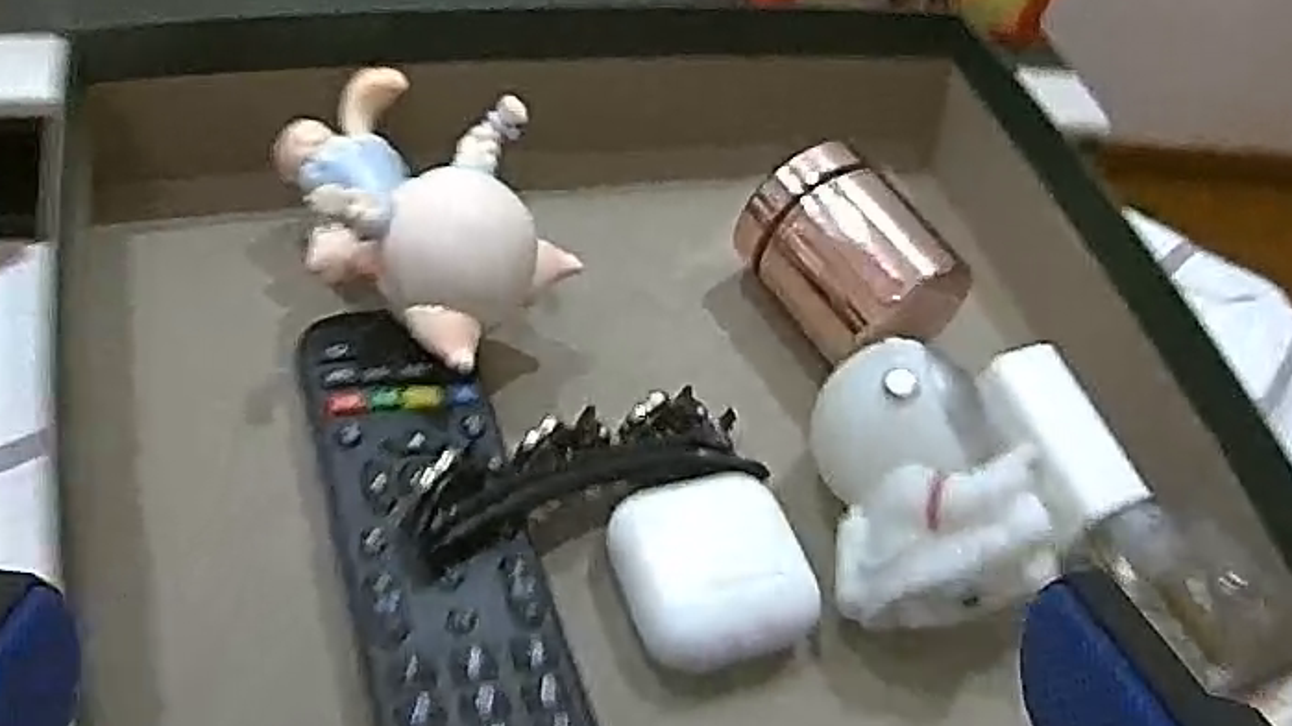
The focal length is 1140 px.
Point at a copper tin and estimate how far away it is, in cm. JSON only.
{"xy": [845, 250], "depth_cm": 29.0}
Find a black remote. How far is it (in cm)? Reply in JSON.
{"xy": [455, 608], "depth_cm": 22.4}
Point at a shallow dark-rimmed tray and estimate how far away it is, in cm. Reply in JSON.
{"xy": [1076, 239], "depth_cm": 31.3}
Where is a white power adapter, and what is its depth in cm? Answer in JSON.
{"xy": [714, 571], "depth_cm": 23.8}
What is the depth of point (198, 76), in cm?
29.0
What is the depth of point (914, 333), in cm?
28.6
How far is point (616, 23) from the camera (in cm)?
32.2
